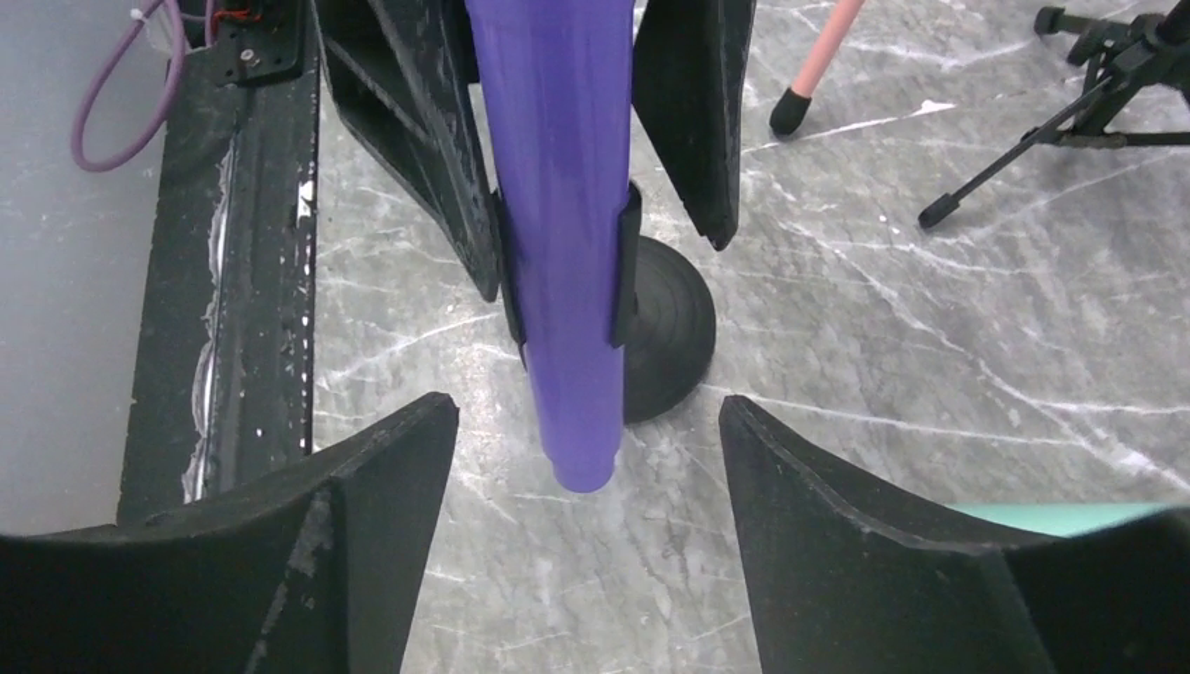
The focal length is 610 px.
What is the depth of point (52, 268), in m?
0.43
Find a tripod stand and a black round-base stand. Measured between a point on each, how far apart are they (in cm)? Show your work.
Tripod stand: pixel (1134, 55), depth ~ 29.1 cm
Black round-base stand: pixel (671, 333), depth ~ 34.2 cm
Offset across the image ~ 25.6 cm
Depth offset = 34.2 - 29.1 = 5.1 cm
Straight-line distance = sqrt(offset across the image**2 + depth offset**2) = sqrt(25.6**2 + 5.1**2) = 26.1 cm
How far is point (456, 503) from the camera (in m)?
0.34
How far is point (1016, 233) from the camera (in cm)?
35.2
